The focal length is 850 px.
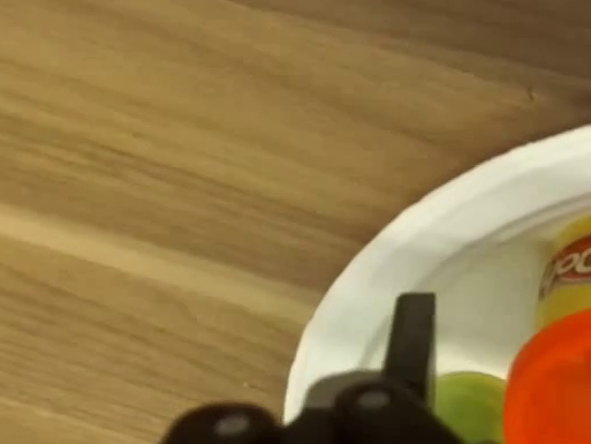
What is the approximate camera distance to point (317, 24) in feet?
0.65

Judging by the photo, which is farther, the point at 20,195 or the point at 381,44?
the point at 20,195

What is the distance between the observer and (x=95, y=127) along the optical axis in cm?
23.3

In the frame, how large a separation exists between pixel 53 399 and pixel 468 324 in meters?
0.14

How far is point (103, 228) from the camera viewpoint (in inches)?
9.80

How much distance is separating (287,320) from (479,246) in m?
0.07

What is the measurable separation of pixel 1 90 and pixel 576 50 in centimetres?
14.6

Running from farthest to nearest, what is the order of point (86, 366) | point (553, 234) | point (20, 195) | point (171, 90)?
point (86, 366) → point (20, 195) → point (171, 90) → point (553, 234)

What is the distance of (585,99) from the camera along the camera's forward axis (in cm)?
18.7

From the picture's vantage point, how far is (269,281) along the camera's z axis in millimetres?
241

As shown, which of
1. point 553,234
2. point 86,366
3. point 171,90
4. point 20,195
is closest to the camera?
point 553,234

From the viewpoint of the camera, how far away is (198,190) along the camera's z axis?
0.23 metres

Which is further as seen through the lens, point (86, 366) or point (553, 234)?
point (86, 366)

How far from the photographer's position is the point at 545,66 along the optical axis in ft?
0.61

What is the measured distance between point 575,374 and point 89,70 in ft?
0.46

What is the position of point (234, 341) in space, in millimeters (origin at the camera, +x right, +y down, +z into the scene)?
(-17, 35, 255)

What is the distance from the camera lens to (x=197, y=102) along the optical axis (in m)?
0.22

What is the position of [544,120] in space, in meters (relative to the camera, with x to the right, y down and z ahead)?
(0.058, -0.024, 0.192)

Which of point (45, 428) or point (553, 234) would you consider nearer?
point (553, 234)

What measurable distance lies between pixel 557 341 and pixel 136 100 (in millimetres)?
125

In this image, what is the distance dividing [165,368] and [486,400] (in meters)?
0.10

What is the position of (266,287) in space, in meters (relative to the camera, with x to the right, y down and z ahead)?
(-0.007, 0.018, 0.242)

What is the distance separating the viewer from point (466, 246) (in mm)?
194
